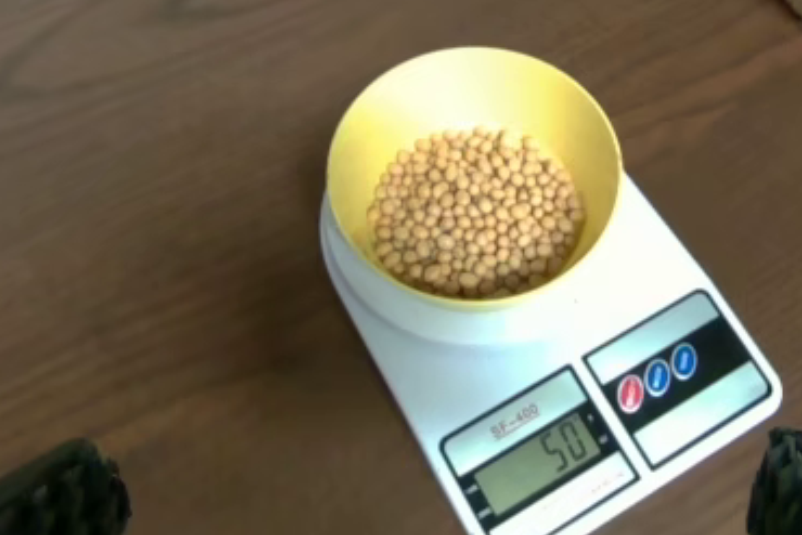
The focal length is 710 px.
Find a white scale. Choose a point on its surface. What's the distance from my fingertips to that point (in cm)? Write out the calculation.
Where the fingertips would meet: at (433, 483), depth ~ 9.5 cm
White scale: at (573, 395), depth ~ 30.7 cm
Ahead = object depth - fingertip depth = 30.7 - 9.5 = 21.2 cm
Right of the fingertips ~ 5.9 cm
Down from the fingertips ~ 3.6 cm
Straight-line distance = sqrt(ahead**2 + right**2 + down**2) = sqrt(21.2**2 + 5.9**2 + 3.6**2) = 22.3 cm
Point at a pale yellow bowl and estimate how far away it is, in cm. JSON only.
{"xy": [467, 85], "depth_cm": 32.2}
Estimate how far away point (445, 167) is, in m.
0.325
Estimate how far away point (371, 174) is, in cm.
31.9
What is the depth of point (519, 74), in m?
0.313
